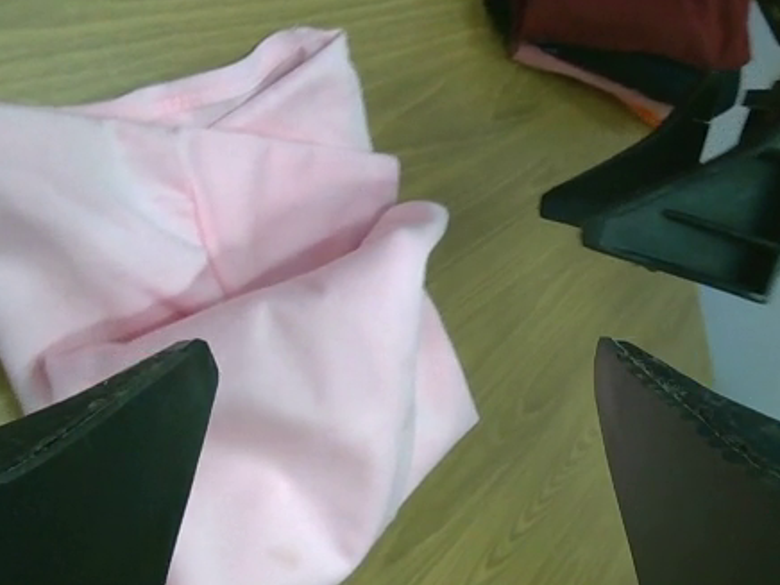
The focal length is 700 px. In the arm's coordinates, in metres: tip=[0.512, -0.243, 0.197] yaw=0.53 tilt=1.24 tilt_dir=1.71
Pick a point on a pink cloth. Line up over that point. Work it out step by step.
Pink cloth: at (220, 208)
Spot straight below the gripper: (71, 375)
Error right in the image ≈ 0.050 m
Error up in the image ≈ 0.074 m
Image right, in the arm's axes = (cos(yaw), sin(yaw)) = (cos(0.53), sin(0.53)) = (0.863, 0.506)
Image up, in the arm's axes = (-sin(yaw), cos(yaw)) = (-0.506, 0.863)
Move = error right · image right + error up · image up = 0.050 · (0.863, 0.506) + 0.074 · (-0.506, 0.863) = (0.006, 0.089) m
Goal = tip + move = (0.512, -0.243) + (0.006, 0.089) = (0.518, -0.154) m
Distance to move = √(0.006² + 0.089²) = 0.089 m
Lined up already (within 0.02 m)? 0.089 ≥ 0.02, so no
